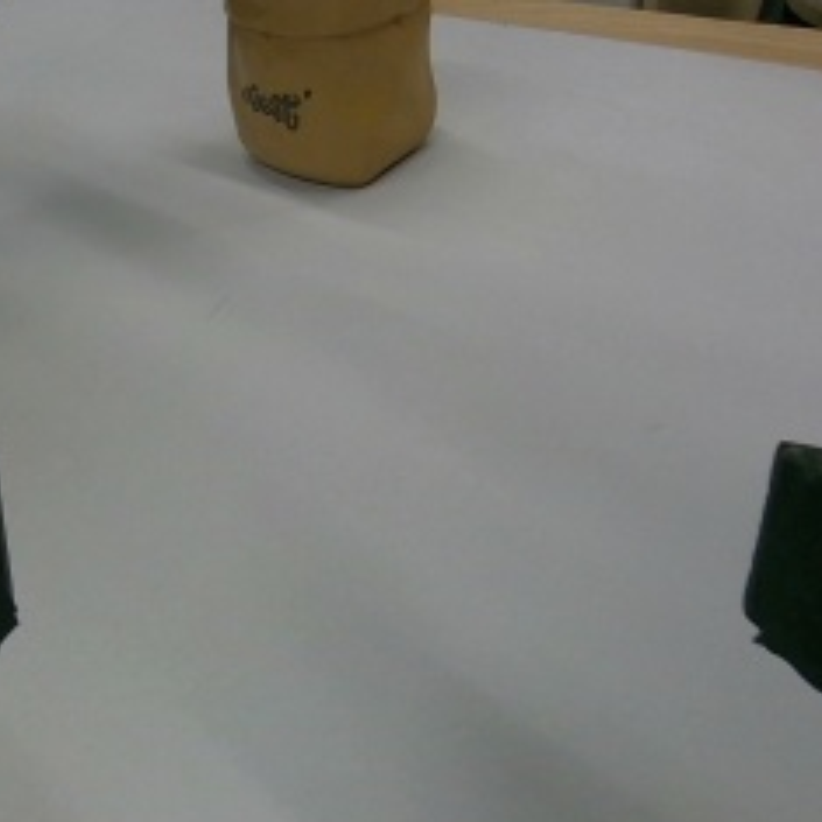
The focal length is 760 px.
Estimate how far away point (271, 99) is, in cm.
28.5
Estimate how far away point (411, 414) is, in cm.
20.8
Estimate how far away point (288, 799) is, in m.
0.14
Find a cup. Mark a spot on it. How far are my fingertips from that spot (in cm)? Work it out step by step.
Where the fingertips would meet: pixel (366, 463), depth ≈ 11.2 cm
Cup: pixel (327, 89), depth ≈ 27.2 cm
Forward = object depth − fingertip depth = 27.2 − 11.2 = 16.0 cm
Right of the fingertips ≈ -0.1 cm
Down from the fingertips ≈ -12.5 cm
Distance = √(forward² + right² + down²) = √(16.0² + (-0.1)² + (-12.5)²) = 20.3 cm
